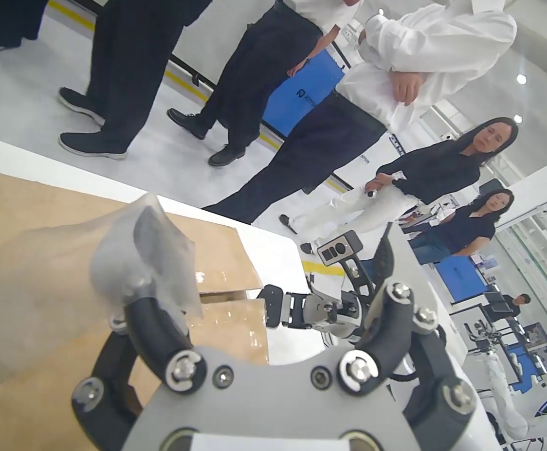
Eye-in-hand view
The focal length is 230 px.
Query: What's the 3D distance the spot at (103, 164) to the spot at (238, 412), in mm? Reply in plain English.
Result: A straight line from the spot at (103, 164) to the spot at (238, 412) would be 1373 millimetres long.
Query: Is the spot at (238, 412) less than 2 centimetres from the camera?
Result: Nope.
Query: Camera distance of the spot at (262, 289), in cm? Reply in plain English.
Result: Relative to the camera, the spot at (262, 289) sits at a depth of 34 centimetres.
